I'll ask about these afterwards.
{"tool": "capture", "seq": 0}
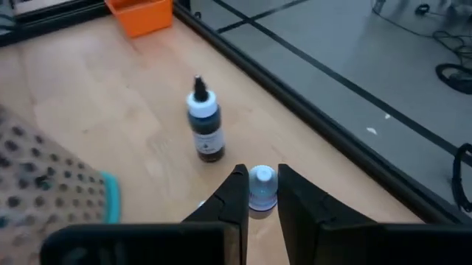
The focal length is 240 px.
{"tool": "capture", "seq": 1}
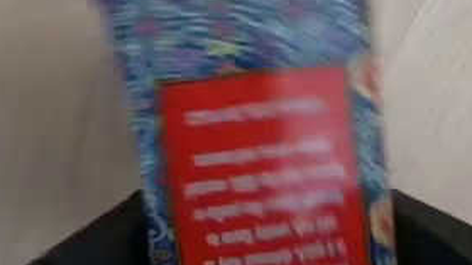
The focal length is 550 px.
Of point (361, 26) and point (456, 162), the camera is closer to point (361, 26).
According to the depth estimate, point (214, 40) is 7.3 cm from the camera.
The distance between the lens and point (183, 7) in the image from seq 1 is 7.3 cm.
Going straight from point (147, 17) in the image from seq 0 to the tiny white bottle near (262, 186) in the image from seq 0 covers 46.8 cm.
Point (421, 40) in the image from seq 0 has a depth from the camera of 191.9 cm.
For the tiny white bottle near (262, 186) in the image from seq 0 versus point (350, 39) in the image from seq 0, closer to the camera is the tiny white bottle near (262, 186) in the image from seq 0.
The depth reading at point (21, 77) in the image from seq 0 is 40.1 cm.
